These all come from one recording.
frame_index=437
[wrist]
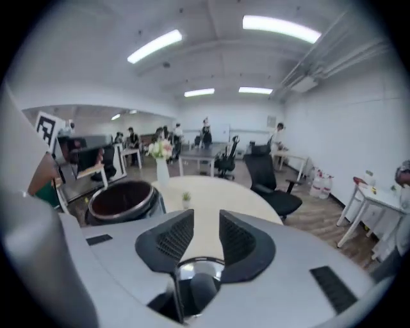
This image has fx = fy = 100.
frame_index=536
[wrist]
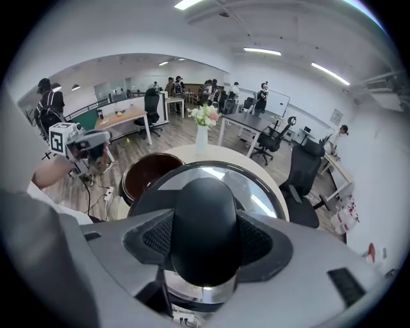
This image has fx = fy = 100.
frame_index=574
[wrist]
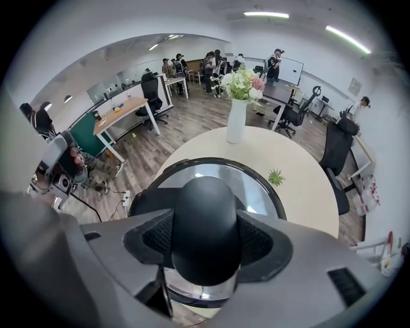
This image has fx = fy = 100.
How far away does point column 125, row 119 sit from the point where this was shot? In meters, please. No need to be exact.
1.9 m.
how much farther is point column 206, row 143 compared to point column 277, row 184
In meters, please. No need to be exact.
0.2 m.
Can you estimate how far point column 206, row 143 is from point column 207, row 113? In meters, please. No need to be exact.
2.1 m.
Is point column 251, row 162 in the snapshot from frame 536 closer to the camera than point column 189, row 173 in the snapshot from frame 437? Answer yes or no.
Yes.
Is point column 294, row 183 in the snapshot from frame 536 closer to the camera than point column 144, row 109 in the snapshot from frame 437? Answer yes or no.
Yes.
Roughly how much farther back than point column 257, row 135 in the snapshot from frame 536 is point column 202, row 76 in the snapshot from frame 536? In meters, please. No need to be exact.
3.1 m.
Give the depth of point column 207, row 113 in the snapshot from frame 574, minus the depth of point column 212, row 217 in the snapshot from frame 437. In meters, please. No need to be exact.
1.8 m.
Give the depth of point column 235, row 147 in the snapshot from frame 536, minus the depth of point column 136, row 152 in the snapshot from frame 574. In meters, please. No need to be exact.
0.8 m.
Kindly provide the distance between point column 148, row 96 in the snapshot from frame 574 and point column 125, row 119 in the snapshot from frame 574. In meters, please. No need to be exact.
0.8 m.
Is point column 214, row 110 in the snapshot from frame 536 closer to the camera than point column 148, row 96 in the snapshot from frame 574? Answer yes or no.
Yes.
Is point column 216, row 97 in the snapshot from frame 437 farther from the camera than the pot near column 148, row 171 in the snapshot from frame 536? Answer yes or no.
Yes.
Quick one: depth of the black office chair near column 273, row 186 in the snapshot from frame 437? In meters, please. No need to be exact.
1.2 m.
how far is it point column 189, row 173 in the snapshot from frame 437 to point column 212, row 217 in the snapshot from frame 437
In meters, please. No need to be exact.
2.7 m.
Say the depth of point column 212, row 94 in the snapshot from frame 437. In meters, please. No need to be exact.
4.3 m.
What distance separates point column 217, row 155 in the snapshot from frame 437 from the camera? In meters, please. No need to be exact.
2.0 m.
